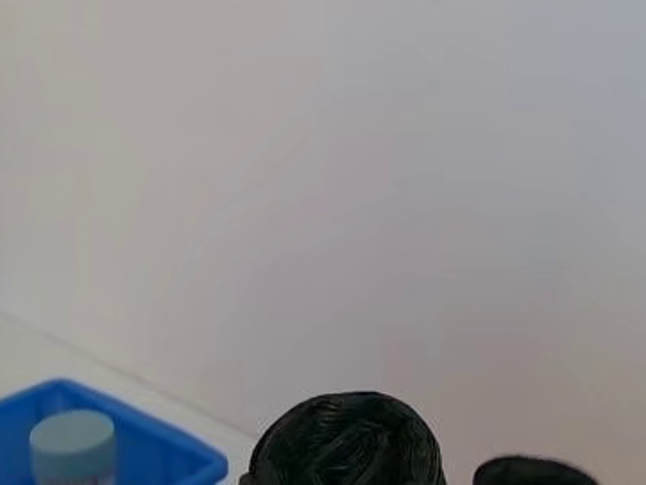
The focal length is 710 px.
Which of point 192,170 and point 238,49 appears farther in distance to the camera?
point 192,170

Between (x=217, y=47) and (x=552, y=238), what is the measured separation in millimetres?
275

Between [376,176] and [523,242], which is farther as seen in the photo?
[376,176]

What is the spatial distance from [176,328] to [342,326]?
0.184 m

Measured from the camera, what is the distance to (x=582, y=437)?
0.396 meters

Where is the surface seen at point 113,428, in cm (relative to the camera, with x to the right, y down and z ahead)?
(-12.9, 11.5, 42.9)

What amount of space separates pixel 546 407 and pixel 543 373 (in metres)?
0.021

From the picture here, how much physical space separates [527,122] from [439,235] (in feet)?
0.282

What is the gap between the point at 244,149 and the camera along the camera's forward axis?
51.6cm

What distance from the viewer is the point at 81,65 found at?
2.015 ft

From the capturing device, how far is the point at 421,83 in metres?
0.419

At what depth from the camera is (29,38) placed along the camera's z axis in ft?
2.143

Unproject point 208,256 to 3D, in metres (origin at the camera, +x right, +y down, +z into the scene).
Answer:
(-0.091, 0.012, 0.564)

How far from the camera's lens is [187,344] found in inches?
23.86

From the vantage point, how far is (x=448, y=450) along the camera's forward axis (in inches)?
17.98

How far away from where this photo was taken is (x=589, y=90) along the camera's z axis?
0.360 meters

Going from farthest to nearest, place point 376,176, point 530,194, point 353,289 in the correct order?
point 353,289
point 376,176
point 530,194

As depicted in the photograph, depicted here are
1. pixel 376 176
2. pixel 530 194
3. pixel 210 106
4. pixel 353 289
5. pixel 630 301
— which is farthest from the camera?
pixel 210 106

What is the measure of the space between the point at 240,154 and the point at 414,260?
15.9cm

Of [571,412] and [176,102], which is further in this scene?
[176,102]

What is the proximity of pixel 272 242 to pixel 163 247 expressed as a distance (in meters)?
0.126

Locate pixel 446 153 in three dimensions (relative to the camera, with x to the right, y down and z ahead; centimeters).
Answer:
(7.2, -5.2, 41.7)

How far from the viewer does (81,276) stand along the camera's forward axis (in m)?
0.684
